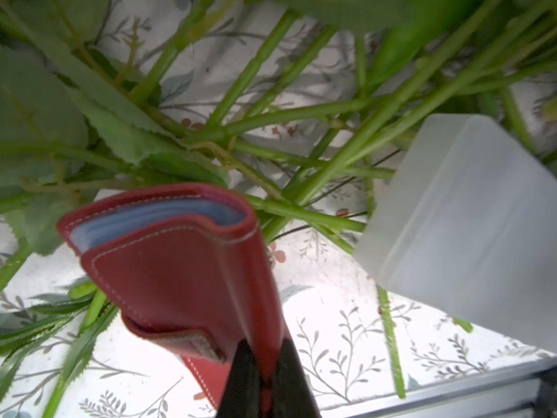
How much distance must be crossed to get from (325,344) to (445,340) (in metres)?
0.093

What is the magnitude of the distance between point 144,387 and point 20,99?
14.8 cm

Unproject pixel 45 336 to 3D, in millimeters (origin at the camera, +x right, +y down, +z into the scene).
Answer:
(-118, 60, 131)

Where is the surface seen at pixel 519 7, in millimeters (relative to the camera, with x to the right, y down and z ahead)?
(93, -74, 109)

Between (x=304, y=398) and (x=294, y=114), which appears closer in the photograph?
(x=304, y=398)

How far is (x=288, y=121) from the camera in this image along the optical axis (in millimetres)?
127

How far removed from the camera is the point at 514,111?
152 millimetres

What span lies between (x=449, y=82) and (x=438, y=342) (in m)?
0.169

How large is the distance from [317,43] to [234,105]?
4.7cm

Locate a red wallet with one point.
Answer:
[176, 259]

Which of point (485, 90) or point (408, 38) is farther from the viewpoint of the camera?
point (485, 90)

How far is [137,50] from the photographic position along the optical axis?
11.1cm

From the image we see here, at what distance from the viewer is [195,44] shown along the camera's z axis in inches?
4.57

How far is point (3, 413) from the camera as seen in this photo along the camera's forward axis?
138 millimetres

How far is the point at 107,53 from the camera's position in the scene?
109 millimetres

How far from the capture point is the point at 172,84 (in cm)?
11.8

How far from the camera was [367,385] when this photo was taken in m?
0.195

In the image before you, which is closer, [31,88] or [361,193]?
[31,88]
